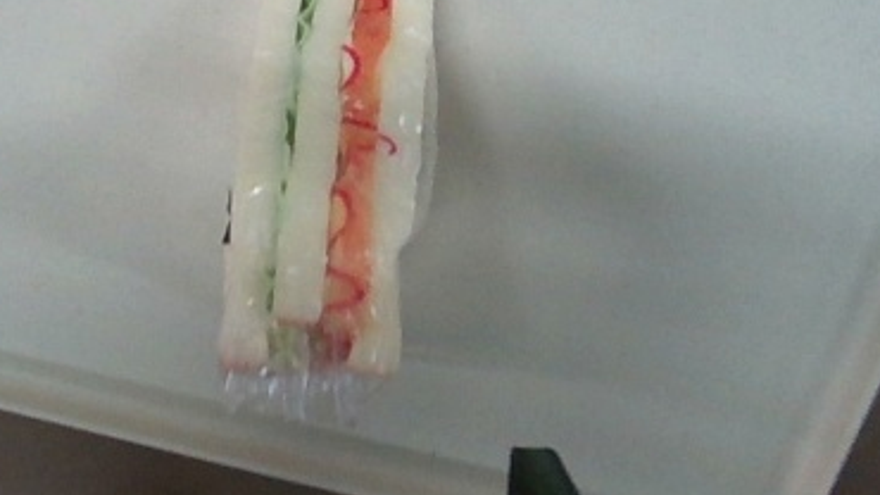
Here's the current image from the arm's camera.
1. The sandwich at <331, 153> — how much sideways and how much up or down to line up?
Approximately 0.7 inches to the right and 1.7 inches up.
